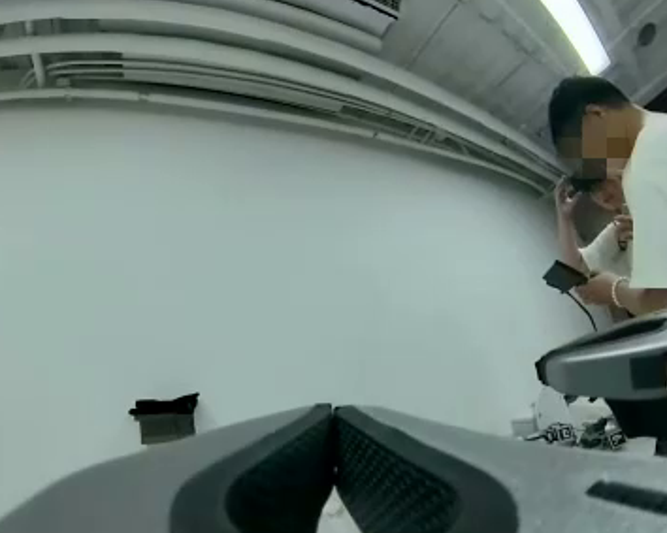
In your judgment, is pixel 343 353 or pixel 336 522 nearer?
pixel 336 522

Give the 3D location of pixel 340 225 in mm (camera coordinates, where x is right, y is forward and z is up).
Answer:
(34, 1470, 217)

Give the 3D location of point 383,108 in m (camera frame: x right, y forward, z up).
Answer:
(0.343, 1.801, 1.092)

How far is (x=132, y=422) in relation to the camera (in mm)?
726

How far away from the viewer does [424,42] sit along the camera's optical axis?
1.662 metres

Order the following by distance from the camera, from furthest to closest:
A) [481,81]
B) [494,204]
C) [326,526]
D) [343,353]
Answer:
[494,204] → [481,81] → [343,353] → [326,526]

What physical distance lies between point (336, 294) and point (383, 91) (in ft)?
4.254

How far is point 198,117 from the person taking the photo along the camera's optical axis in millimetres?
1413

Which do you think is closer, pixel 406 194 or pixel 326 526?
pixel 326 526

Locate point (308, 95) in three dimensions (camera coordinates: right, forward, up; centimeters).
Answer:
(-15.8, 161.1, 106.6)

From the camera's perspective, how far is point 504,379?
1458mm

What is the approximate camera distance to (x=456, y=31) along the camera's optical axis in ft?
5.191

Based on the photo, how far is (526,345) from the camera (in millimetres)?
1707

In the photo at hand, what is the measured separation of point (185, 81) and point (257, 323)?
4.529ft

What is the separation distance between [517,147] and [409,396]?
2.630 meters

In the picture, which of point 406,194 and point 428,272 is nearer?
point 428,272

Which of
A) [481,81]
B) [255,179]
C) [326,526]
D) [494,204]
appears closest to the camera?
[326,526]

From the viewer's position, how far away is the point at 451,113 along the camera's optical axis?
6.381 feet

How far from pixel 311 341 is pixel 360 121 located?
1.575 metres

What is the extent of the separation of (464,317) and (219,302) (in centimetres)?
130.7

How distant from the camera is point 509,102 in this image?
7.385 feet

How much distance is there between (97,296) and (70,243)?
0.260 meters

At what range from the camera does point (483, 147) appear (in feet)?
7.861
